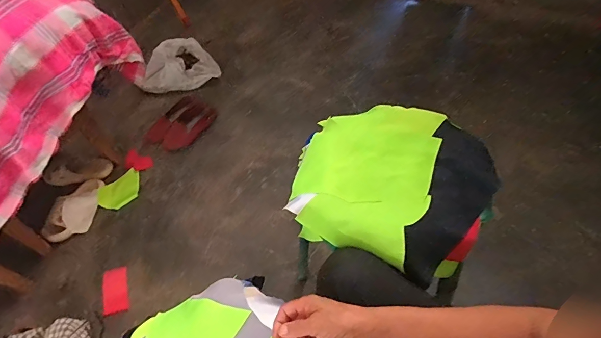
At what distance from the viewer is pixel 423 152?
0.662 meters

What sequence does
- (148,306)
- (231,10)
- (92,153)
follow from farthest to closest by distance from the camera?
(231,10) > (92,153) > (148,306)

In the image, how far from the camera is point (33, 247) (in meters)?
1.108

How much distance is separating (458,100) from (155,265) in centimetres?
100.5

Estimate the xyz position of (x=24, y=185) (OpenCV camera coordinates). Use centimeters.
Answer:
(-65.1, 3.9, 87.8)

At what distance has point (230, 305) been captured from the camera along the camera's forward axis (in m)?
0.653

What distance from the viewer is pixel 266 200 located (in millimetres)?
1175

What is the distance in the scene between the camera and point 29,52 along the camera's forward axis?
0.812m

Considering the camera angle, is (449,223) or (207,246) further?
(207,246)

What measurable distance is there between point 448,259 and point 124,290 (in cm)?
87.2

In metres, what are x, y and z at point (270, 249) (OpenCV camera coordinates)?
(-0.086, 0.233, 1.086)

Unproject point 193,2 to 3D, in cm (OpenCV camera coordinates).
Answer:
(-61.2, -95.3, 213.1)

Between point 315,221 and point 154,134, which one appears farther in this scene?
point 154,134

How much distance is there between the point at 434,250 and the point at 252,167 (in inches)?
30.22

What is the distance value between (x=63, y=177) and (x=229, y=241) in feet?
2.075

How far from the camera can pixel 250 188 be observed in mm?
1204

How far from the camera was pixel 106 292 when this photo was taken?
1035 millimetres

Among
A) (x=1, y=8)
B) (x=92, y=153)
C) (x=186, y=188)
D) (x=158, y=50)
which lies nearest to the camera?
(x=1, y=8)

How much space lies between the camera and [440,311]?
1.498 feet

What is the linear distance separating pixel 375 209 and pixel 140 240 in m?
0.815

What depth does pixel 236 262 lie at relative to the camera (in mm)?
1067

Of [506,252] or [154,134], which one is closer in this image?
[506,252]

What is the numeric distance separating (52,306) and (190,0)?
173.9cm
